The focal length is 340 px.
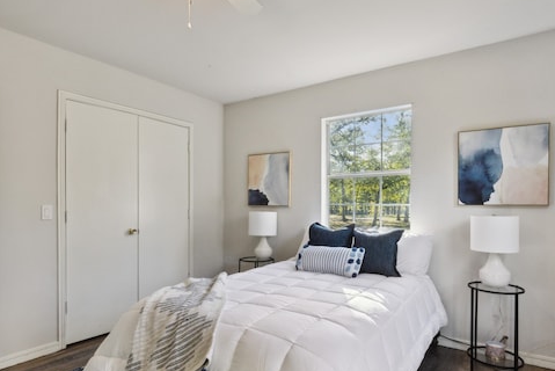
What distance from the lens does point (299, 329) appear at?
1.47m

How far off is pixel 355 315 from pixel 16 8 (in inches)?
113

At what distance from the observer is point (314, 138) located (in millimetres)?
3664

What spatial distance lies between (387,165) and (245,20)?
1.77m

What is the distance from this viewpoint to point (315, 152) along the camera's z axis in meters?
3.64

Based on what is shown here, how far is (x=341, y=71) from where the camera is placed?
3310 millimetres

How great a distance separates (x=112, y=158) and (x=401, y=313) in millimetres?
2819

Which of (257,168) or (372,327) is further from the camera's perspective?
(257,168)

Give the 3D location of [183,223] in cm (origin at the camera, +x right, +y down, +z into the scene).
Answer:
(-105, 44, 391)

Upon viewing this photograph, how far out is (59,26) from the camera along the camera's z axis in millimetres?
2637

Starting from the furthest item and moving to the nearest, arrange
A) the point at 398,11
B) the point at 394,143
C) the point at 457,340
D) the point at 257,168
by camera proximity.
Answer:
the point at 257,168, the point at 394,143, the point at 457,340, the point at 398,11

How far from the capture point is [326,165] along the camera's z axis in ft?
11.9

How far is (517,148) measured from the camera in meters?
2.50

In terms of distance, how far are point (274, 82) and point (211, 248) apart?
208 cm

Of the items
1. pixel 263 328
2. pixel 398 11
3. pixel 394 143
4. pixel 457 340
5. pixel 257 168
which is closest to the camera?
pixel 263 328

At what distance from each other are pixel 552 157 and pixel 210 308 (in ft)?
8.40

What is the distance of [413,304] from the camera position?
215 centimetres

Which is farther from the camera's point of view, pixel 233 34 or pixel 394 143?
pixel 394 143

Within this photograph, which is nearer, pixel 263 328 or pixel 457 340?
pixel 263 328

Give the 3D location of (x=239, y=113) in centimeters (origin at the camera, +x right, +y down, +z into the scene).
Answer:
(-46, -88, 433)

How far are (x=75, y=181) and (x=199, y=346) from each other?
220cm

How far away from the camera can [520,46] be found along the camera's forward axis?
8.40ft

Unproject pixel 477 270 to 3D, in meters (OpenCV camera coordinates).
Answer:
(1.61, 0.68, 2.62)
